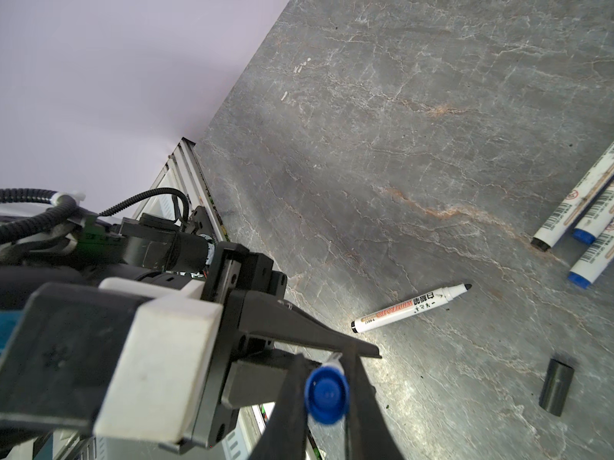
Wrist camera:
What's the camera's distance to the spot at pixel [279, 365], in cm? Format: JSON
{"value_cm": 14.4}

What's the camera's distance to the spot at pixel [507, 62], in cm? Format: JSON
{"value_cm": 24.6}

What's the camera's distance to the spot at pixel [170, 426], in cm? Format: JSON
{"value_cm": 7.1}

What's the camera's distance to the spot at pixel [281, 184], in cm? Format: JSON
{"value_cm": 41.0}

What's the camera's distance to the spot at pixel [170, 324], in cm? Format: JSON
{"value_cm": 7.6}

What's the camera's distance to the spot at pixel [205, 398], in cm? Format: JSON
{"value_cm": 13.5}

